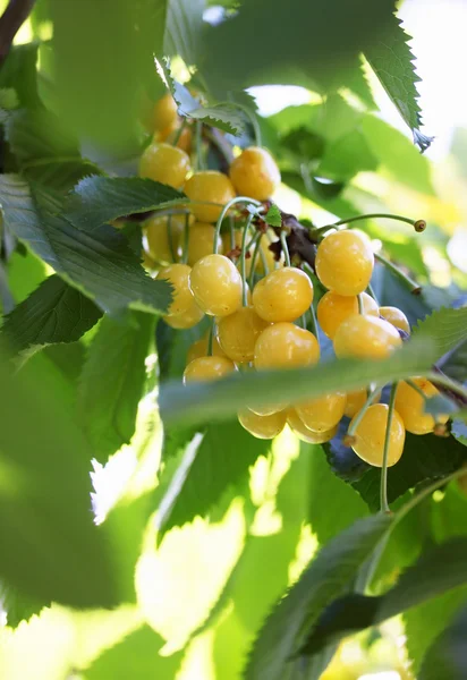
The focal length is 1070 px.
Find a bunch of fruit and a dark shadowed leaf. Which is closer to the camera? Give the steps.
Bunch of fruit: pixel (276, 304), depth ≈ 34.9 cm
Dark shadowed leaf: pixel (115, 381), depth ≈ 44.7 cm
Depths: 34.9 < 44.7
Answer: bunch of fruit
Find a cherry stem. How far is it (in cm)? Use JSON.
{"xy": [387, 452], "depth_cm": 33.2}
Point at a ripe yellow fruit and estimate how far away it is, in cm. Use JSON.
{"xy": [366, 338], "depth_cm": 31.6}
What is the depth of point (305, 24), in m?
0.19
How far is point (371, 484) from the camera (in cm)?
39.1
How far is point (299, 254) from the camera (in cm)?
39.6
